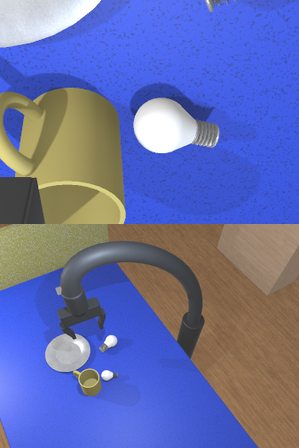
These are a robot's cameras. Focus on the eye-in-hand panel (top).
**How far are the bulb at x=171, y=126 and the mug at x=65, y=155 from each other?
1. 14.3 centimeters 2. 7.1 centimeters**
2. 7.1 centimeters

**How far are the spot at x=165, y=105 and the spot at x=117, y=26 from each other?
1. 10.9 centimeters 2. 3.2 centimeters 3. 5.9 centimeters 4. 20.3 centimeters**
3. 5.9 centimeters

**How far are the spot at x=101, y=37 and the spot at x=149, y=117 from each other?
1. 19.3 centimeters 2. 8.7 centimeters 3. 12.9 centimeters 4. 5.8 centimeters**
4. 5.8 centimeters

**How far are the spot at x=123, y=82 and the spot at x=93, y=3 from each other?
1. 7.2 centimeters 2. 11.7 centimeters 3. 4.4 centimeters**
1. 7.2 centimeters

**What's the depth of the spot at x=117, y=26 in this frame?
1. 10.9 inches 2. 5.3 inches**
1. 10.9 inches

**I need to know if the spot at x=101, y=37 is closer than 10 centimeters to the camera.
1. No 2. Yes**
1. No

